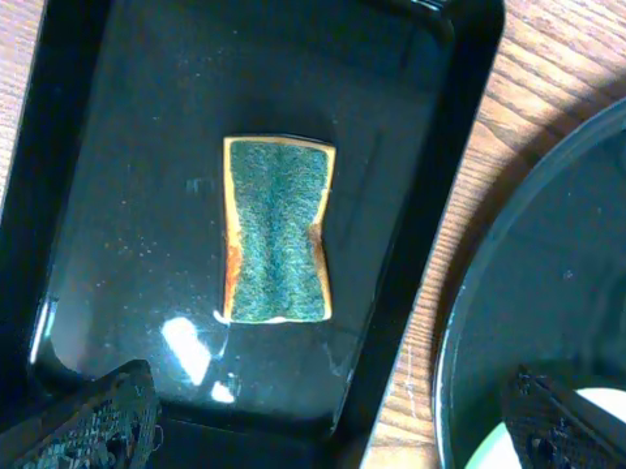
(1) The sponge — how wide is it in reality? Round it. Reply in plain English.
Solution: 5 cm, roughly.
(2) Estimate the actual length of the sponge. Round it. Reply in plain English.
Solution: About 10 cm.
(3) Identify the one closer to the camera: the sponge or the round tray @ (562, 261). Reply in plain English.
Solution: Going with the sponge.
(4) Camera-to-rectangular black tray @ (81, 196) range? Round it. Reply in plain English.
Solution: The rectangular black tray @ (81, 196) sits about 22 cm away.
